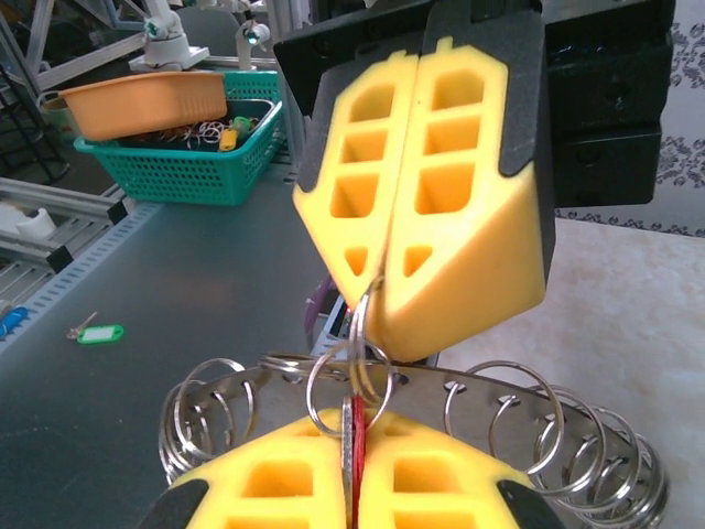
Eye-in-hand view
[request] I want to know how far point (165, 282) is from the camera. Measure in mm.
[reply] 550 millimeters
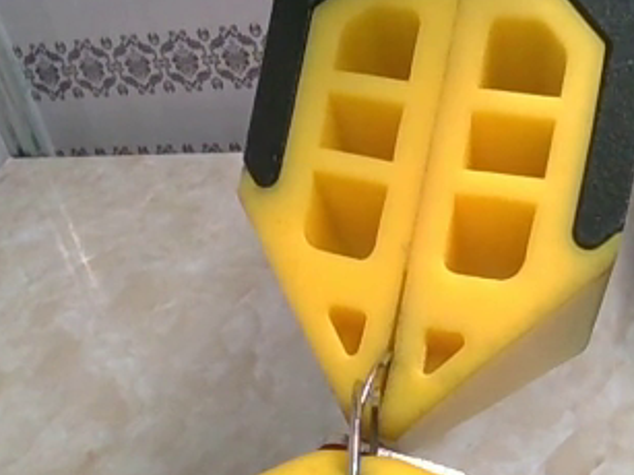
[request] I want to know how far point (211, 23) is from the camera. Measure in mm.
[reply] 830 millimeters
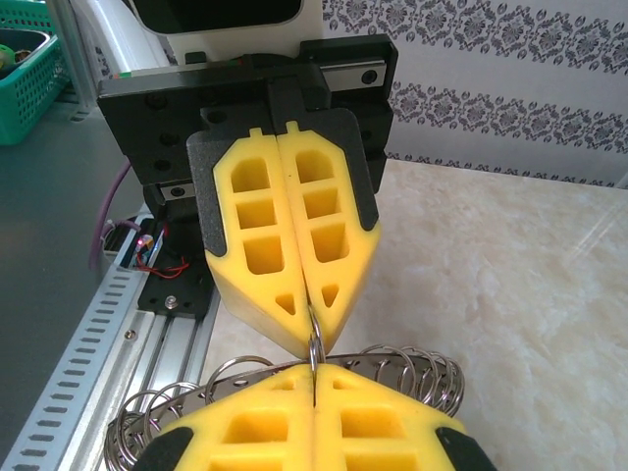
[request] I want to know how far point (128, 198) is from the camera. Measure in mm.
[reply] 509 millimeters
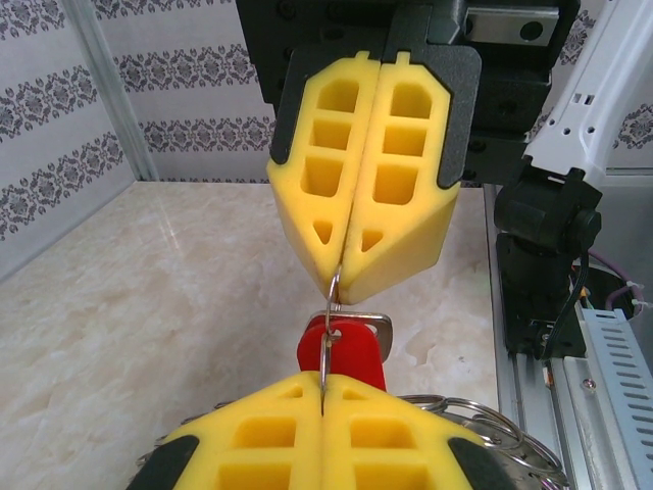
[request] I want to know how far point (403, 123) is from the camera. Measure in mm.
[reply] 103 millimeters
